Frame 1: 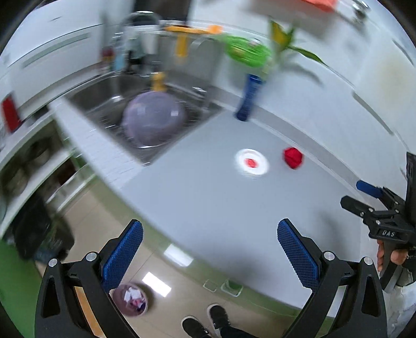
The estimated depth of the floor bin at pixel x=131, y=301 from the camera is 65.5 centimeters.
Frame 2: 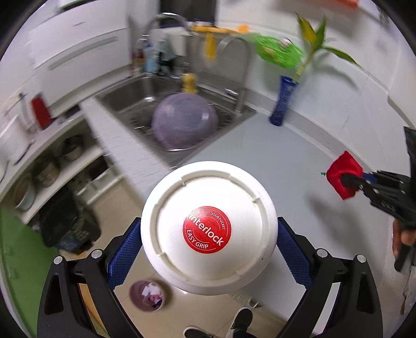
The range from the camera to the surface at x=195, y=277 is 8.6 centimeters.
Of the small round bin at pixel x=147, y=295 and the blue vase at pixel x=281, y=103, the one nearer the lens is the blue vase.
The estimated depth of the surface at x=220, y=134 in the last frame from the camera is 45.0 centimeters.
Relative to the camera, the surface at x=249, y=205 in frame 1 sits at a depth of 35.6 centimeters.
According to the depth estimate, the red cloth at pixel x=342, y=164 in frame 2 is 18.2 centimeters from the camera.
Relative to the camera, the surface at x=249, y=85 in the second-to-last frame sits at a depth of 48.0 centimeters.
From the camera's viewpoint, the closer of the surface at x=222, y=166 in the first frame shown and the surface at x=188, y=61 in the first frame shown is the surface at x=222, y=166 in the first frame shown.
